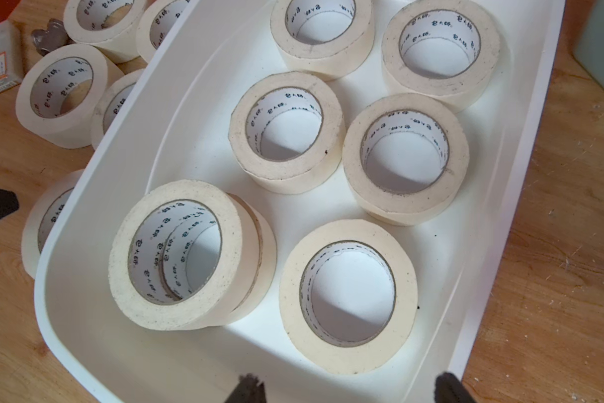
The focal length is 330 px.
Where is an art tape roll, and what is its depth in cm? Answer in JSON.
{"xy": [325, 50], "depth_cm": 35.4}
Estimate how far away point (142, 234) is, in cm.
28.4
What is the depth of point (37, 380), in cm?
33.0
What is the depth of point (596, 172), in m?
0.32
